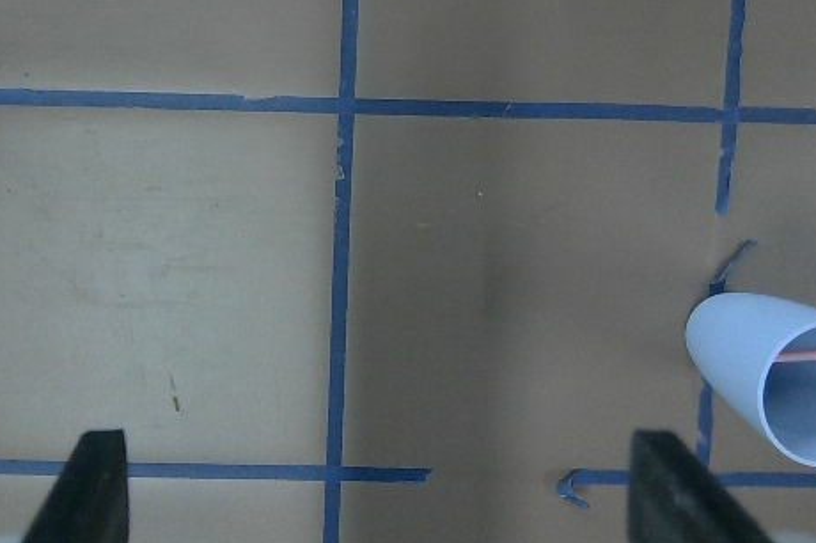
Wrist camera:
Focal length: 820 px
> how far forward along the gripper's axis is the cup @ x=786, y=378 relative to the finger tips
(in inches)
13.0 in
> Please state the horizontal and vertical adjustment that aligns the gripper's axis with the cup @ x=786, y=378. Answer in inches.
right: 10.9 in and down: 4.6 in
